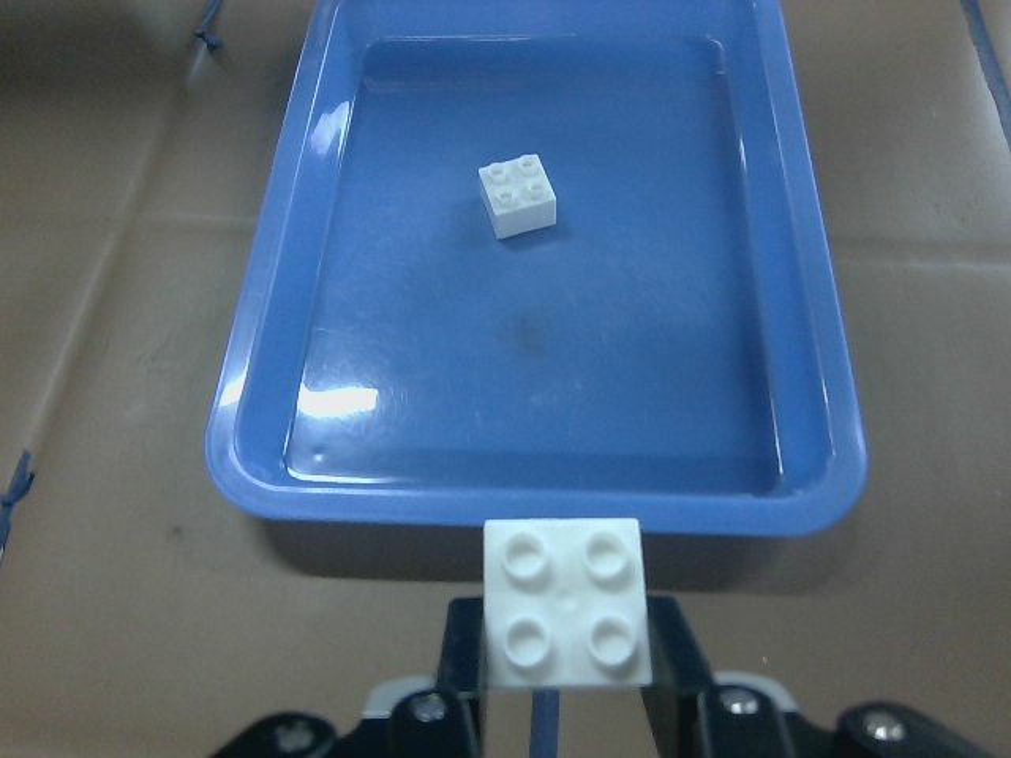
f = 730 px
Can the hand, opened 2 centimeters, get around the block near <563, 577>?
No
